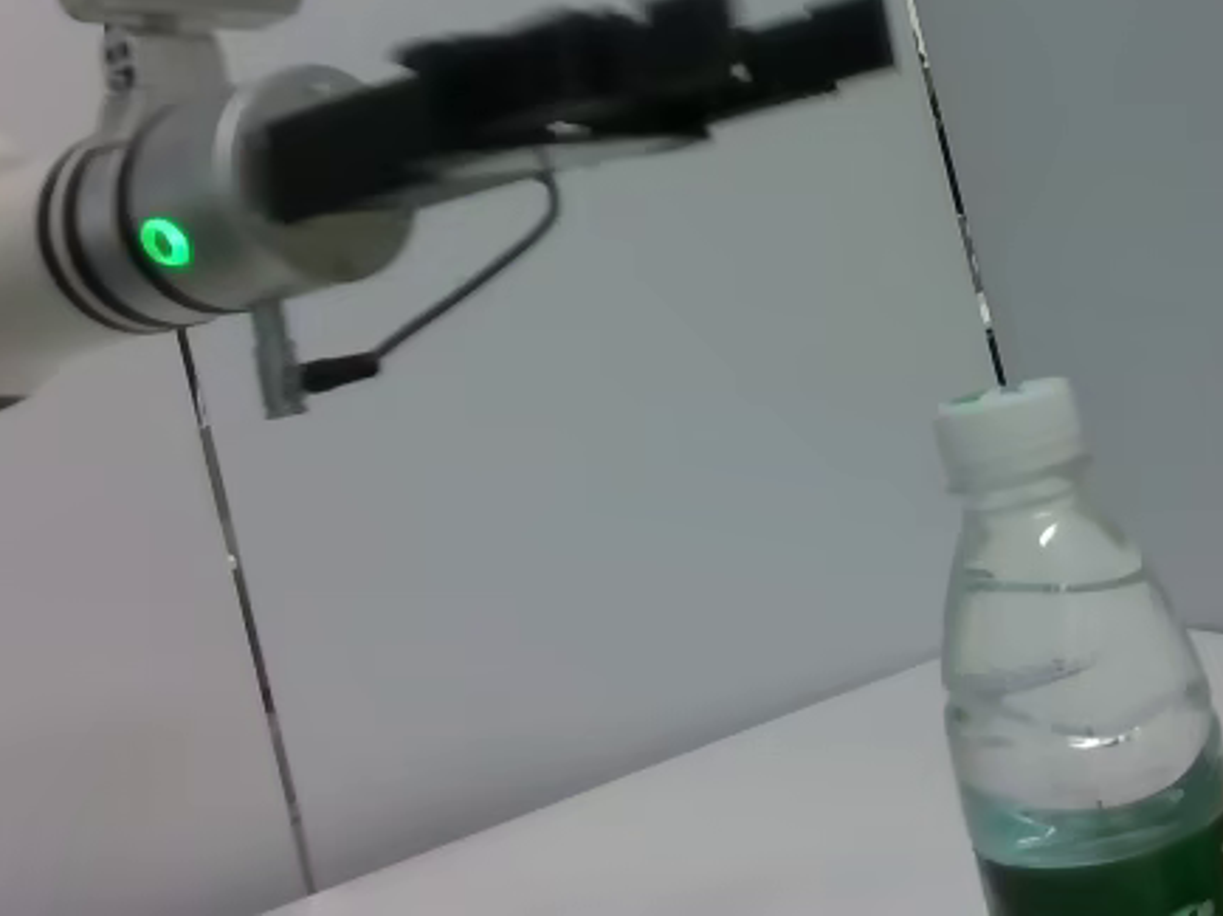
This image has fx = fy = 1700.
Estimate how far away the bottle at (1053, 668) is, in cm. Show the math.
Actual span ≈ 5.3 cm
Edge pixels: (948, 693), (1187, 638)
Span in the image = √((1187 − 948)² + (693 − 638)²) = 245 px
Depth = focal length × actual span / span in the image = 1700 × 5.3 / 245 = 36.8 cm
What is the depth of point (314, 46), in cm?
80.8
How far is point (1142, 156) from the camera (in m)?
0.79
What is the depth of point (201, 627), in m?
0.77
